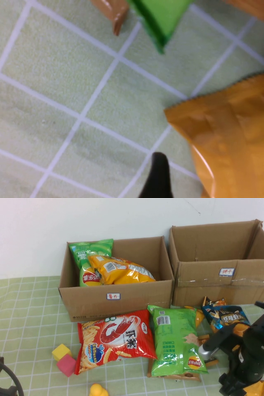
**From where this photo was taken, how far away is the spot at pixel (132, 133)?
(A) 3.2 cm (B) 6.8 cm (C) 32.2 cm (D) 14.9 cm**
D

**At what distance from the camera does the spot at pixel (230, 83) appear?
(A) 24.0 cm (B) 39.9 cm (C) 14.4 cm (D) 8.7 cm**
C

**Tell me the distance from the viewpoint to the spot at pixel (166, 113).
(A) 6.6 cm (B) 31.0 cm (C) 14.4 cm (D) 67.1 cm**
C

